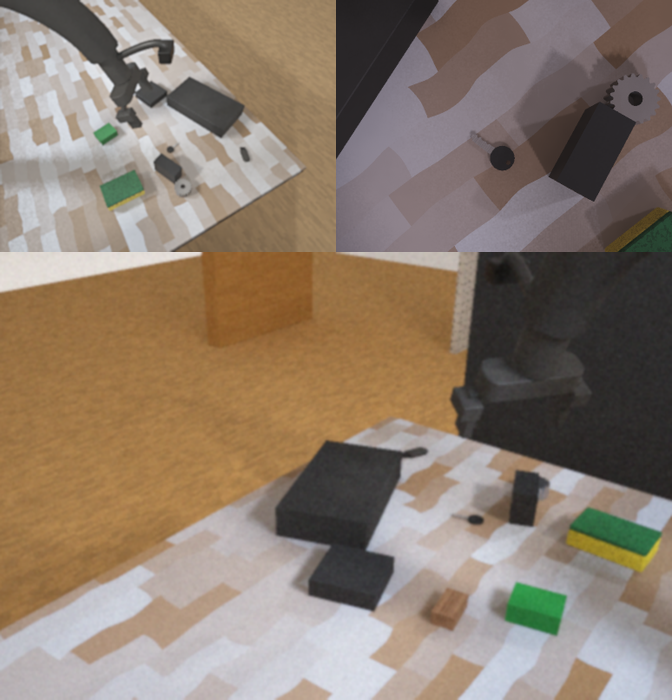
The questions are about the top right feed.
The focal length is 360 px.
### closer to camera: the key @ column 497, row 154 or the block @ column 592, row 150?
a: the key
b: the block
b: the block

### Report the depth value at the box @ column 345, row 51.
a: 26.3 centimeters
b: 53.5 centimeters
a: 26.3 centimeters

### So how far away from us is the gear @ column 639, row 96 in this picture?
a: 29.0 centimeters
b: 17.2 centimeters
c: 10.1 centimeters
a: 29.0 centimeters

### Give me the range from the camera to the point at column 559, row 130.
a: 30.1 centimeters
b: 60.4 centimeters
c: 15.0 centimeters
a: 30.1 centimeters

### How far does the point at column 517, row 234 lie from the point of view of this shot?
a: 29.4 centimeters
b: 14.5 centimeters
a: 29.4 centimeters

